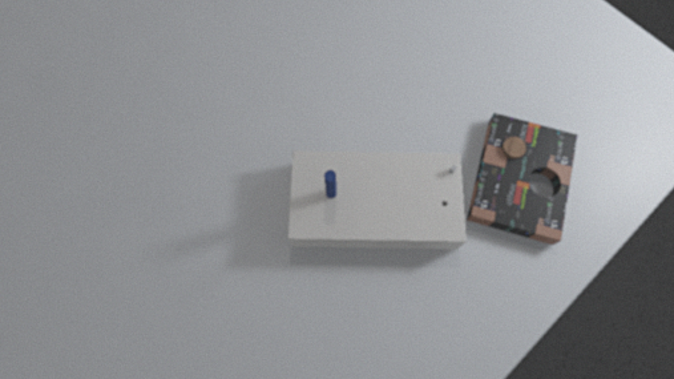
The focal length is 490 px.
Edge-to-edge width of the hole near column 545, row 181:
0.03 metres
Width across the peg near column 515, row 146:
0.02 metres
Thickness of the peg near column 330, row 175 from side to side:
0.01 metres
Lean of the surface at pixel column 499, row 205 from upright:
90 degrees
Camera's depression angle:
72 degrees
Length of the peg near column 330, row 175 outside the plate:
0.05 metres
